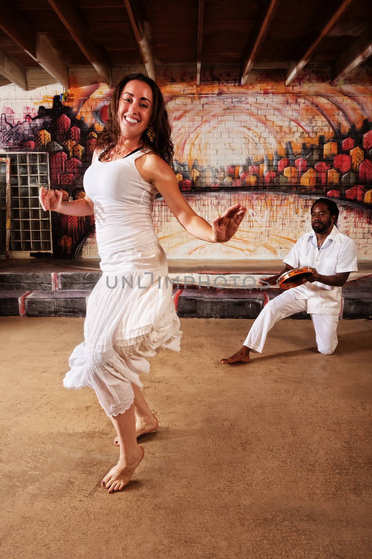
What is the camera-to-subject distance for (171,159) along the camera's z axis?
5.72 feet

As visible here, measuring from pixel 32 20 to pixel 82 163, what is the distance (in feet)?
6.92

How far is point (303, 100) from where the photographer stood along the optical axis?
6182mm

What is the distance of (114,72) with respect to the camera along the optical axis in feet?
20.5

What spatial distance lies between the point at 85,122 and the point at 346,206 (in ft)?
15.3

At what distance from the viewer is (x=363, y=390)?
266 centimetres

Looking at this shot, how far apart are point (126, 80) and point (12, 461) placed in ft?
6.14

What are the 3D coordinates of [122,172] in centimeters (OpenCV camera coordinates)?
(-25, -42, 146)

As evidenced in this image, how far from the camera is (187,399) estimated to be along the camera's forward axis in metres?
2.52

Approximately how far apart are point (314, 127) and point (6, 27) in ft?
15.2

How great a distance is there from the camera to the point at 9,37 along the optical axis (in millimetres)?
5118

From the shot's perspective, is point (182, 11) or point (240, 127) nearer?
point (182, 11)

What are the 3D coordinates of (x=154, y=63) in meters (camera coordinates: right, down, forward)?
(-0.51, -3.50, 6.06)

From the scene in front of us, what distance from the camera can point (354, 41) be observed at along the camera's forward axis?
5280 millimetres

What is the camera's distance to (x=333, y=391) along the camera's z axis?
2633mm

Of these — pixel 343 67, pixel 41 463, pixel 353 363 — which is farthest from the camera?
pixel 343 67

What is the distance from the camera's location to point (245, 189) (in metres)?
6.41

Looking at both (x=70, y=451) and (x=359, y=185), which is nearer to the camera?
(x=70, y=451)

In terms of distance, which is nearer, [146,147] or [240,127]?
[146,147]

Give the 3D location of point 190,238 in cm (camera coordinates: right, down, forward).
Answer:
(7, -72, 654)

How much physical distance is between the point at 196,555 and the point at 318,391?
161cm

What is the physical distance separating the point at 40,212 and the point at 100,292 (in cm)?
562

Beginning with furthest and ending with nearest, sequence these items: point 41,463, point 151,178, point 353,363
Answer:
1. point 353,363
2. point 41,463
3. point 151,178
